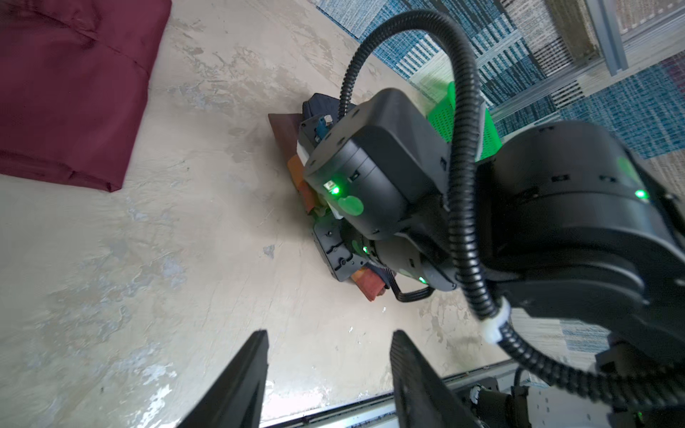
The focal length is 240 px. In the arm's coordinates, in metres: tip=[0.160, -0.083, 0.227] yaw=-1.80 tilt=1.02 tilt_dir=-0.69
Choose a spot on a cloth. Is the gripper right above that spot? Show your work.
Cloth: pixel (77, 48)
Spot straight below the gripper: (207, 328)
Gap right in the picture ≈ -0.163 m
Gap up in the picture ≈ 0.233 m
Picture right, in the arm's axes = (cos(yaw), sin(yaw)) = (cos(-1.80), sin(-1.80)) = (-0.227, -0.974)
Picture up, in the arm's axes = (-sin(yaw), cos(yaw)) = (0.974, -0.227)
Move = gap right · picture right + gap up · picture up = -0.163 · (-0.227, -0.974) + 0.233 · (0.974, -0.227) = (0.264, 0.106) m
Target = tip + move = (0.160, -0.083) + (0.264, 0.106) = (0.424, 0.023) m
Length of the move = √(0.264² + 0.106²) = 0.284 m
Lined up (within 0.02 m)? 0.284 ≥ 0.02, so no
